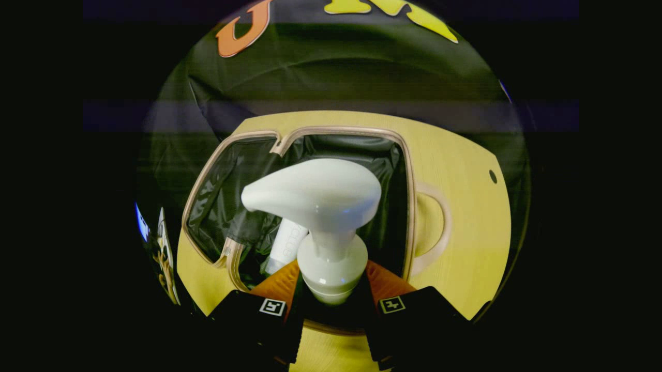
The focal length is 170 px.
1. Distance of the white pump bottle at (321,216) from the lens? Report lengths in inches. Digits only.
2.7
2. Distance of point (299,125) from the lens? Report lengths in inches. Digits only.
16.2
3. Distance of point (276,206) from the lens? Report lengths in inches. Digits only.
2.8
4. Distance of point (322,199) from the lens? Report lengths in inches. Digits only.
2.6
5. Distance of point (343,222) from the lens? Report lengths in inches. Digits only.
2.7
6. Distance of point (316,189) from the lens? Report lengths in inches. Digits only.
2.8
